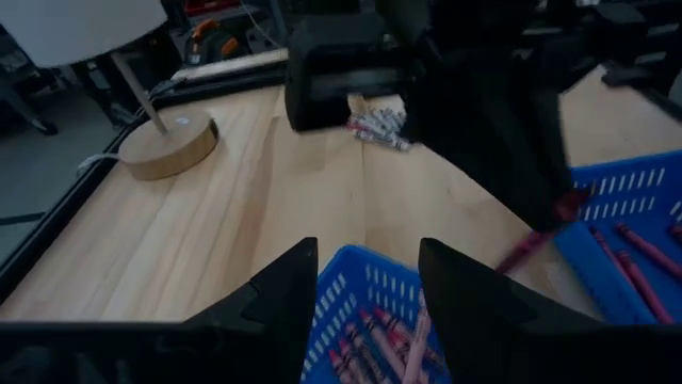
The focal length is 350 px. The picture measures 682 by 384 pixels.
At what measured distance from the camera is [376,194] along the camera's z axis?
1.207 ft

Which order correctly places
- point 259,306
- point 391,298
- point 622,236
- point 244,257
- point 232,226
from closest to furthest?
point 259,306 → point 391,298 → point 622,236 → point 244,257 → point 232,226

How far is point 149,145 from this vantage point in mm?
485

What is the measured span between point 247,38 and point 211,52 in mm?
426

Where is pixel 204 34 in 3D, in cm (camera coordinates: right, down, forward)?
(-85.0, -97.9, 209.4)

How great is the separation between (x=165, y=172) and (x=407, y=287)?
384 millimetres

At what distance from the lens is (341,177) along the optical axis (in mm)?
401

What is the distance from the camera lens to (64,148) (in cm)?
264.9

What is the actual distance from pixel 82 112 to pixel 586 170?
394.1 centimetres

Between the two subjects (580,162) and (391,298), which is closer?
(391,298)

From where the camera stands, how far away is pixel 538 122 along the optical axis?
0.481 ft

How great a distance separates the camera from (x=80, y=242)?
1.342 ft

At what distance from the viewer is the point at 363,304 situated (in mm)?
266

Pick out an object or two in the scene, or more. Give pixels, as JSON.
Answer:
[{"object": "crayon", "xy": [529, 248]}]

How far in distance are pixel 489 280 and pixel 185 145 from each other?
0.469 meters

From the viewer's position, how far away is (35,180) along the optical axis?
2.363 metres

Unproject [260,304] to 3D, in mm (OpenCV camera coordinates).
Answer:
(-15, 20, 64)

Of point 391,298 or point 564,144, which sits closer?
point 564,144
